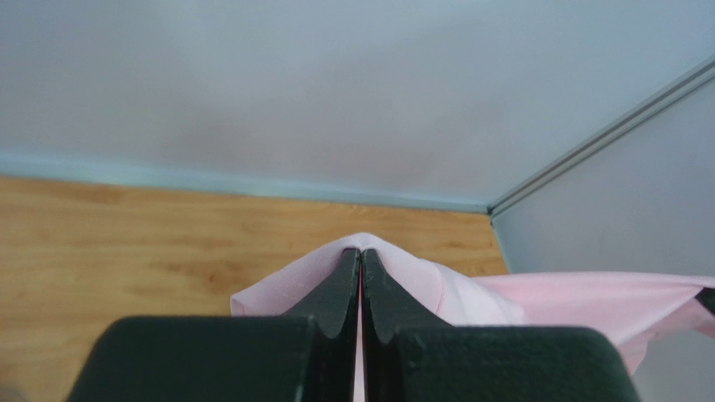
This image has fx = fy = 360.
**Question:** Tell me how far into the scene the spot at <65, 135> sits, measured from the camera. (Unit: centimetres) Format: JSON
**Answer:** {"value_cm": 49.6}

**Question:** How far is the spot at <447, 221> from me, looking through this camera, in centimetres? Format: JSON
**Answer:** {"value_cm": 87.9}

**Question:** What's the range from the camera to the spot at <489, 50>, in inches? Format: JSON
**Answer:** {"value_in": 20.2}

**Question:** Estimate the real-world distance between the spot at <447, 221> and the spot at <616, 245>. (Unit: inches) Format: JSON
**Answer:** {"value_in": 13.7}

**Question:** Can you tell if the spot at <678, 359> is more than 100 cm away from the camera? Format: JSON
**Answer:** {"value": false}

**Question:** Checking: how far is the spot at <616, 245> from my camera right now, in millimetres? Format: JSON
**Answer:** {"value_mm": 734}

